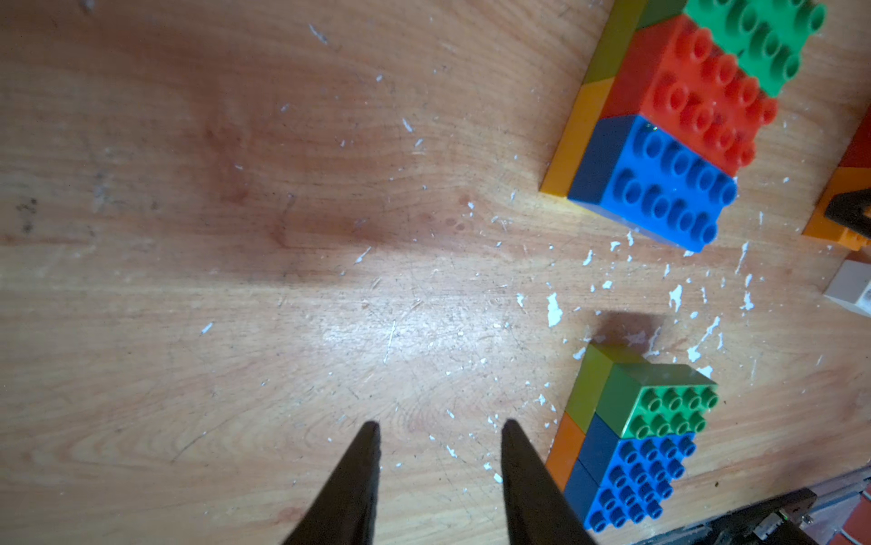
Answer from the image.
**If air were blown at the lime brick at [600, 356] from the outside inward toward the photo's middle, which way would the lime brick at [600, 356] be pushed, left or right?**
left

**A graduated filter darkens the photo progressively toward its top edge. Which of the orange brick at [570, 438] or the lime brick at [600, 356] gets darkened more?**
the lime brick

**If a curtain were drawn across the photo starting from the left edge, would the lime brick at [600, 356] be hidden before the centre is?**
no

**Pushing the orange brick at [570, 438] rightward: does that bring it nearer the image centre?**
no

